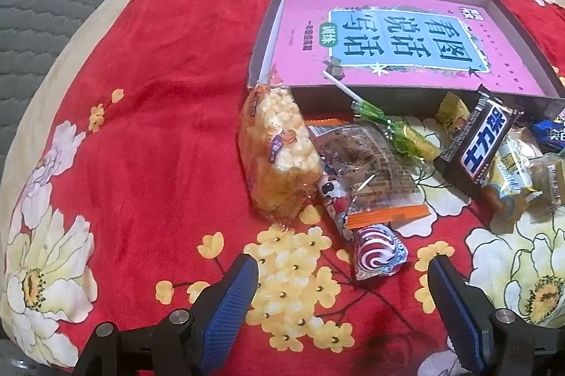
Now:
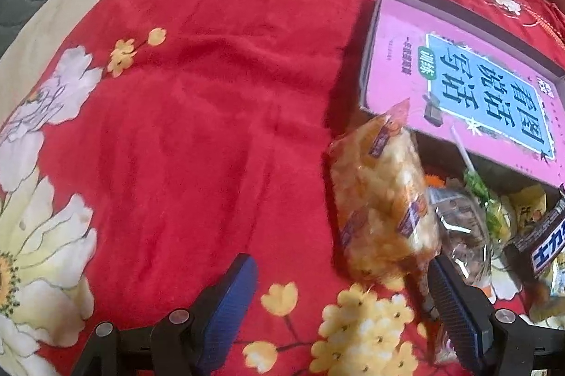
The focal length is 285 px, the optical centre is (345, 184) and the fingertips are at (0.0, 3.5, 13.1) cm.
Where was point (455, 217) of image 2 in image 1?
[340, 142]
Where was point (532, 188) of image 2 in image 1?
[446, 98]
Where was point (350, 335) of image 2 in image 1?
[268, 266]
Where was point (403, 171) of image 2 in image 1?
[268, 117]
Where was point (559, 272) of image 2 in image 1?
[512, 174]
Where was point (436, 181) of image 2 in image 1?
[332, 122]
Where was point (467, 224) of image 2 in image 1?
[354, 144]
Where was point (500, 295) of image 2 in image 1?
[442, 212]
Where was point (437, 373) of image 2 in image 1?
[367, 296]
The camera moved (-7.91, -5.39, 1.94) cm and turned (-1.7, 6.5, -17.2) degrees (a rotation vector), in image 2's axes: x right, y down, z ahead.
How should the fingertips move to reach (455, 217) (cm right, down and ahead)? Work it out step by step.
In image 1: (340, 142)
Lens distortion: small
With the camera's turn undone = (340, 142) rotated by (1.7, -6.5, 17.2) degrees = (322, 129)
Disparity in x = 322 - 455 = -133 px
Pixels from centre = 322 - 345 = -23 px
Depth = (focal length * move right - pixels from centre * move ahead) / disparity = (285 * (-7.91) - (-23) * 1.94) / (-133) = (-2254.35 - (-44.62)) / (-133) = -2209.73 / (-133) = 16.6 cm
Right of the camera: about 6.7 cm
Down from the camera: about 2.0 cm
Offset = (right, down, depth) - fingertips = (6.7, 2.0, 16.6) - (0.0, 3.5, 13.1) = (6.7, -1.5, 3.5) cm
Between the fingers? no
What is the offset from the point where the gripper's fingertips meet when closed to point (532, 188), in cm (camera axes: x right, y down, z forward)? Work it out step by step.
In image 1: (446, 98)
Lens distortion: too large to triangulate
Depth: about 19.6 cm
Right of the camera: about 15.2 cm
Down from the camera: about 0.3 cm
Offset = (right, down, depth) - fingertips = (15.2, 0.3, 19.6) - (0.0, 3.5, 13.1) = (15.2, -3.2, 6.5) cm
Between the fingers? no
